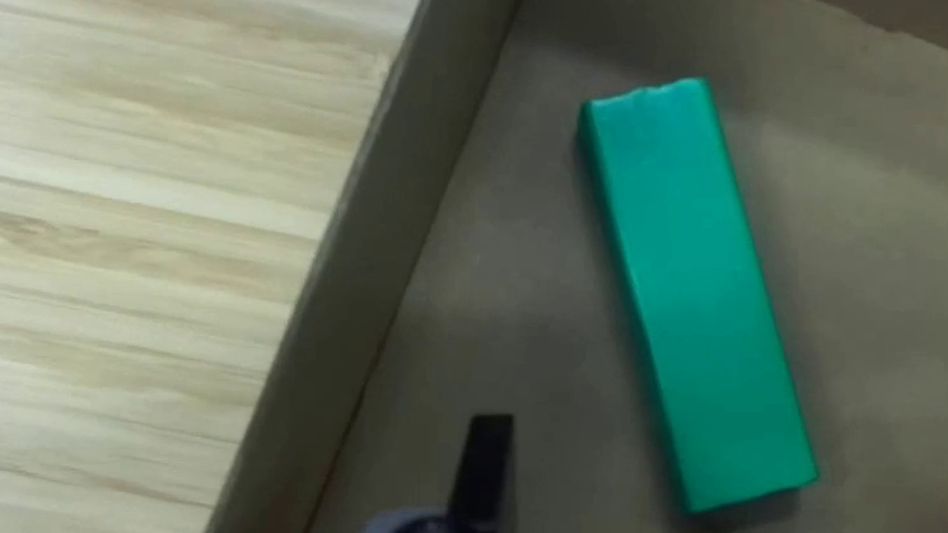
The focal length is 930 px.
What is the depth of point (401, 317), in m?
0.202
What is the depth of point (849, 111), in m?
0.219
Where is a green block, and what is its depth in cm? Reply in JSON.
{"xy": [700, 299], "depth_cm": 19.3}
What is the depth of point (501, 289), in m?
0.205
